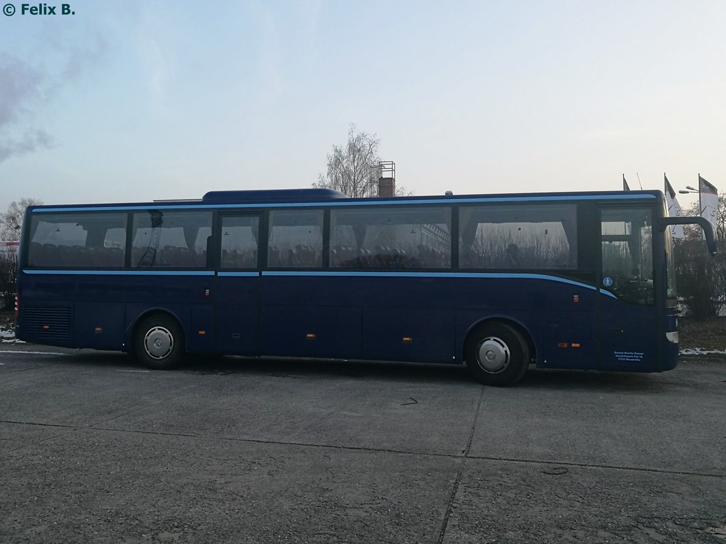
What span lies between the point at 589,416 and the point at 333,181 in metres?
43.2

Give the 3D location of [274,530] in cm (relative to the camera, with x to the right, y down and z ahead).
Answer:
(-57, 165, 419)

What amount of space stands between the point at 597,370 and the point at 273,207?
5972 millimetres

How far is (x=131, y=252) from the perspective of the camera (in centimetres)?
1215

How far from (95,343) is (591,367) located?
28.7 feet

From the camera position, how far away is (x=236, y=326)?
11.6 meters

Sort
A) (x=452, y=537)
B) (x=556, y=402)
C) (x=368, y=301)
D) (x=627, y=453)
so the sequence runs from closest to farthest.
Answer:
(x=452, y=537) < (x=627, y=453) < (x=556, y=402) < (x=368, y=301)

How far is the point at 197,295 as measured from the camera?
11711 mm

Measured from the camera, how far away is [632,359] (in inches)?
379

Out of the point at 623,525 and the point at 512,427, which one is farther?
the point at 512,427

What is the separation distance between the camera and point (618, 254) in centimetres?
977

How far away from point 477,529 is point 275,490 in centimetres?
160

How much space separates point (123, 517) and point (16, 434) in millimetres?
3068

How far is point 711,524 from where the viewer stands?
430 centimetres

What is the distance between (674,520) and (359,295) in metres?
7.00

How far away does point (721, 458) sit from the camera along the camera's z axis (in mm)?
5930

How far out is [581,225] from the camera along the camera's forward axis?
391 inches

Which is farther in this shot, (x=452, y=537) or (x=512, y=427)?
(x=512, y=427)

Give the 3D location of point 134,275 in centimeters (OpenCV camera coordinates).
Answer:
(-421, 6, 1205)

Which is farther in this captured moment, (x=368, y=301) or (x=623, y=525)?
(x=368, y=301)

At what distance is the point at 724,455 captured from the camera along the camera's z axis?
6035 millimetres

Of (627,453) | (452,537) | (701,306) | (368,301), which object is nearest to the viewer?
(452,537)

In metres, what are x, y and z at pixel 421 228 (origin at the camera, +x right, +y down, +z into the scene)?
(0.96, -0.71, 10.66)
